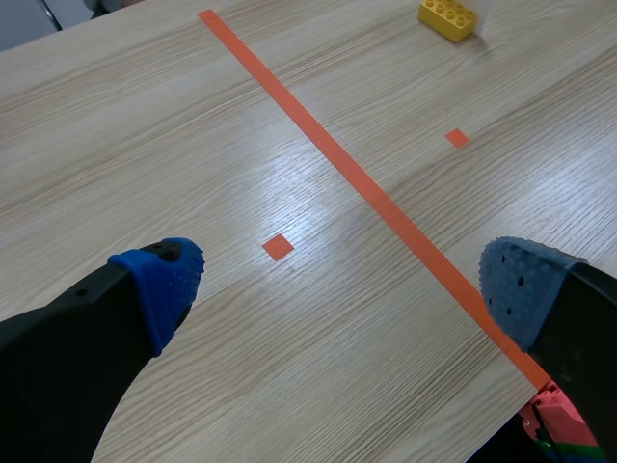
> Is the spot at [220, 360] more than 71 cm from where the picture was taken?
No
> Between the spot at [236, 270] and the spot at [365, 30], which is nearer the lens?
The nearer one is the spot at [236, 270].
> Is the spot at [464, 125] further away from the camera than the spot at [537, 231]?
Yes
> Is the gap between the camera and the spot at [130, 134] smaller than 95 cm?
Yes
> What's the camera's distance to the spot at [591, 321] (cm)?
The depth is 7.7 cm.
